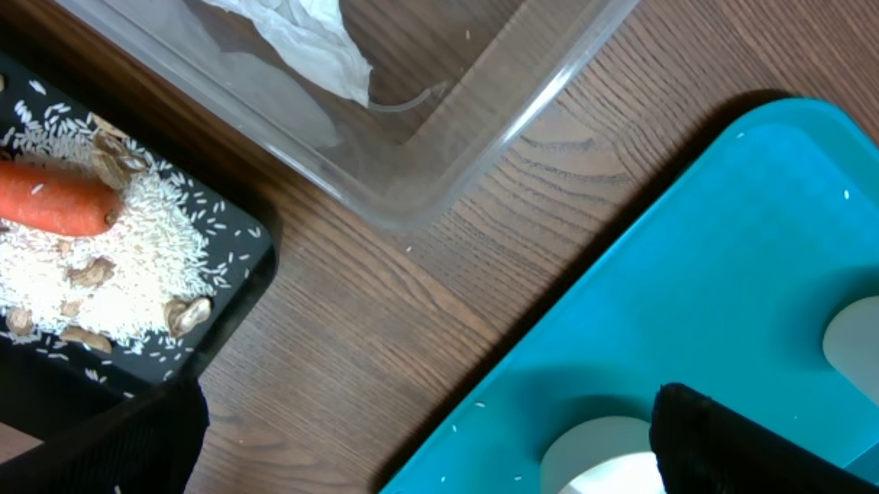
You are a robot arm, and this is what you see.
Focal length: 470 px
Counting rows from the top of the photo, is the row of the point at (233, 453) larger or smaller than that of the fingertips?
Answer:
Larger.
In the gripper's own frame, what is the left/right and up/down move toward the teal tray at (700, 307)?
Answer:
6.8 inches right, then 4.0 inches down.
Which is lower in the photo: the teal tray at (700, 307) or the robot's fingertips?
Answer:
The robot's fingertips.
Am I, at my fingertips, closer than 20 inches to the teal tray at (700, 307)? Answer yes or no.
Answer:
Yes.
